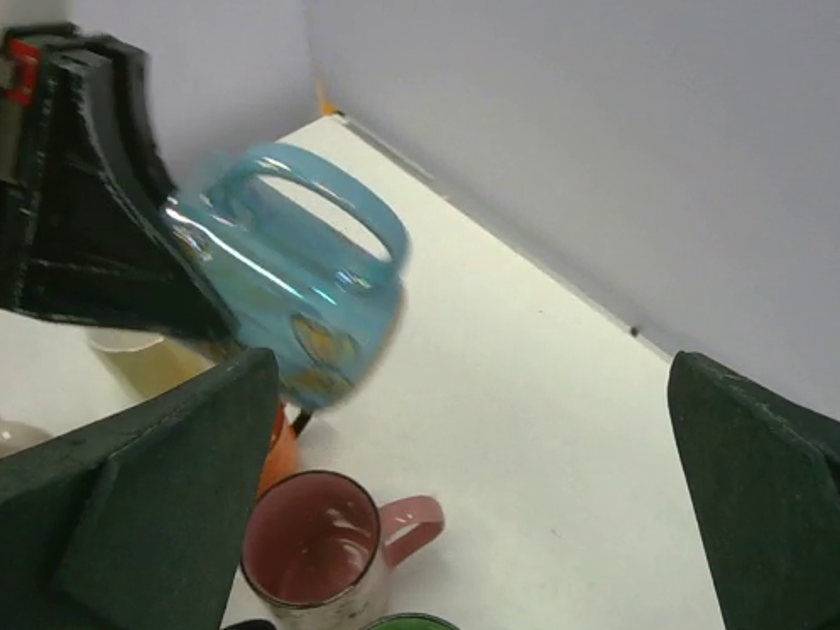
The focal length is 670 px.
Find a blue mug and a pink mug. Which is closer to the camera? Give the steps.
Blue mug: at (311, 298), depth ≈ 27.9 cm
Pink mug: at (323, 551), depth ≈ 47.1 cm
Compare the depths: 27.9 < 47.1
Answer: blue mug
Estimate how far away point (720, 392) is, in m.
0.118
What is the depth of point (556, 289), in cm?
70.1
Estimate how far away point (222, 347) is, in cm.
28.0
